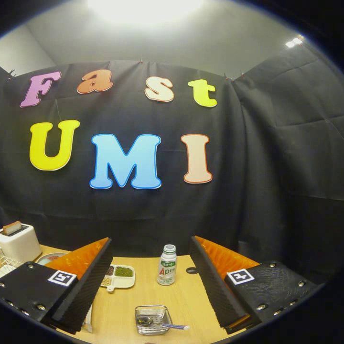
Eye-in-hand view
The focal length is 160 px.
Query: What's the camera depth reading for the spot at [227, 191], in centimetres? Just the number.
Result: 84.2
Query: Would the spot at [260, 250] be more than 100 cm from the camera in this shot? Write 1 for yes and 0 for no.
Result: 0
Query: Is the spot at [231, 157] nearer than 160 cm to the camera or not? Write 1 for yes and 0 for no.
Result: 1
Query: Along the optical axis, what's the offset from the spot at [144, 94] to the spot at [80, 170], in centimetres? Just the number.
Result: -11.5
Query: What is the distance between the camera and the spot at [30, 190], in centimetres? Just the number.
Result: 55.8
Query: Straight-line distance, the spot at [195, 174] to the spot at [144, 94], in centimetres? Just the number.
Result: 57.8
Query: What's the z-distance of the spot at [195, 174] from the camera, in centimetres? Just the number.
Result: 80.3
